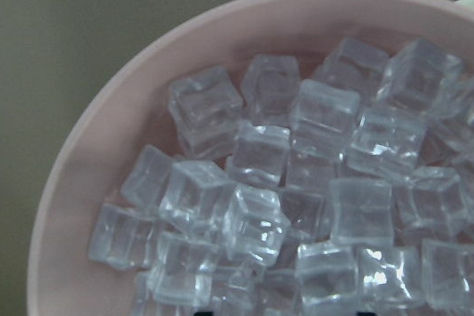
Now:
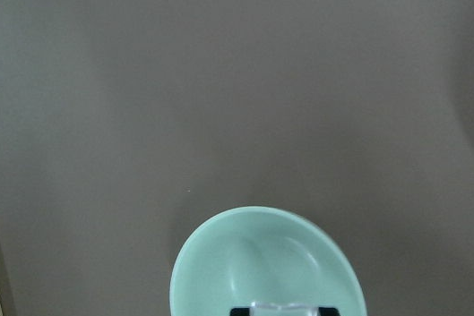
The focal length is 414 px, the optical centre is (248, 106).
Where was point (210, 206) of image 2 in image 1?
out of view
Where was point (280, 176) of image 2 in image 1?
out of view
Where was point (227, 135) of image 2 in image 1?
out of view
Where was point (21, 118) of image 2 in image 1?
out of view
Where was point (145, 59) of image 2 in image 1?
out of view
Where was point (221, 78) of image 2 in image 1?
out of view
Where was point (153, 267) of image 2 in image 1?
out of view
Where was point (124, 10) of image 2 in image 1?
out of view
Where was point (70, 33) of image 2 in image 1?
out of view
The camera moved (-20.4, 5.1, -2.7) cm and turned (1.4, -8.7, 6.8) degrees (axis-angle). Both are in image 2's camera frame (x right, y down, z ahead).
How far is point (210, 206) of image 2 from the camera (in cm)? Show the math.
Match in image 1: out of view, so can't triangulate
Estimated depth ≈ 34.9 cm
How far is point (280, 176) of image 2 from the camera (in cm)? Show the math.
Match in image 1: out of view, so can't triangulate
Estimated depth ≈ 33.0 cm
